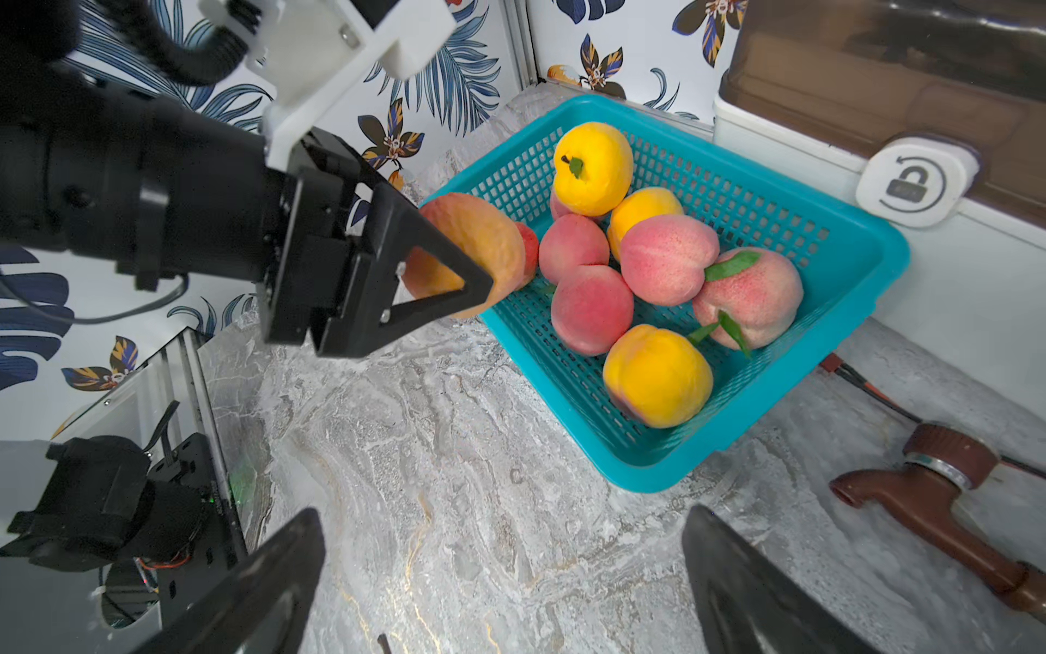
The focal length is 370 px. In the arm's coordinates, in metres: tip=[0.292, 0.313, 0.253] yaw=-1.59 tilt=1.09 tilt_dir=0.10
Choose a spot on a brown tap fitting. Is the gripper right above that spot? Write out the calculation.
Brown tap fitting: at (932, 486)
Going straight down, the gripper lands at: (577, 576)
Gap right in the image ≈ 0.238 m
Gap up in the image ≈ 0.045 m
Image right, in the arm's axes = (cos(yaw), sin(yaw)) = (cos(-1.59), sin(-1.59)) = (-0.019, -1.000)
Image up, in the arm's axes = (-sin(yaw), cos(yaw)) = (1.000, -0.019)
Move = gap right · image right + gap up · image up = 0.238 · (-0.019, -1.000) + 0.045 · (1.000, -0.019) = (0.040, -0.239) m
Target = tip + move = (0.292, 0.313) + (0.040, -0.239) = (0.332, 0.074) m
Length of the move = √(0.040² + (-0.239)²) = 0.242 m
Lined up (within 0.02 m)? 0.242 ≥ 0.02, so no
